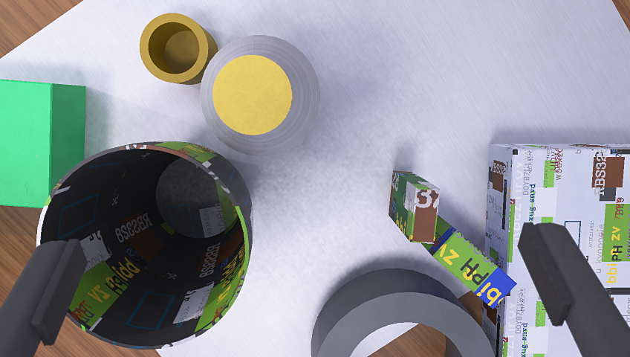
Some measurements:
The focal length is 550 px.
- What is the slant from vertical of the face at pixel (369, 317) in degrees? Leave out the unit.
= 90
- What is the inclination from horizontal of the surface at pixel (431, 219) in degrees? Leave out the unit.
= 0
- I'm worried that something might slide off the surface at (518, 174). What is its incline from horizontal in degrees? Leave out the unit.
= 0
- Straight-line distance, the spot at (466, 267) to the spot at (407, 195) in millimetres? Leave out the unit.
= 53
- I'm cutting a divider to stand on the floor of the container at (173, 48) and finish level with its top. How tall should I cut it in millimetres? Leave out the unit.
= 38
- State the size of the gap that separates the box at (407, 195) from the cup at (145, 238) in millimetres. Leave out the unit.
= 85
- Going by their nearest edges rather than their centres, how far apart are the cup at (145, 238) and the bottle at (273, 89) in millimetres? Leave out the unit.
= 9
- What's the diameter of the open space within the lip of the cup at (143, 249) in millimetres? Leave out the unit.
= 86
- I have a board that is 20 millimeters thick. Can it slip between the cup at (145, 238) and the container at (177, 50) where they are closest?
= yes
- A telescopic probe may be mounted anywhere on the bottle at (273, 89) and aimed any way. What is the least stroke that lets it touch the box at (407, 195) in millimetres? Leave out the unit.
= 66
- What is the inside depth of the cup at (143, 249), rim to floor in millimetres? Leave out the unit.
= 131
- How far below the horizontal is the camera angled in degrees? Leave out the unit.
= 82
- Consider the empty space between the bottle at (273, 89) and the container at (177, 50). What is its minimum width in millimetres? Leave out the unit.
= 12
